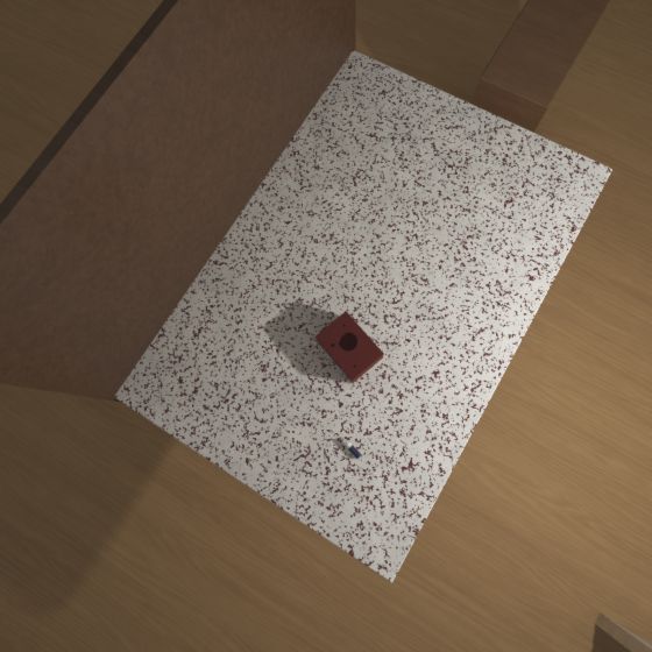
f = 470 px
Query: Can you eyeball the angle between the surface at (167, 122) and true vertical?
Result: 0 degrees
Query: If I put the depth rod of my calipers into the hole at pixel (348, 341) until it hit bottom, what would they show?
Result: 2 centimeters
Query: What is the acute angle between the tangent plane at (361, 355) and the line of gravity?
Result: 90 degrees
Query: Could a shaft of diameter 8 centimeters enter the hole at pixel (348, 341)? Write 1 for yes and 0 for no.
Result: 0
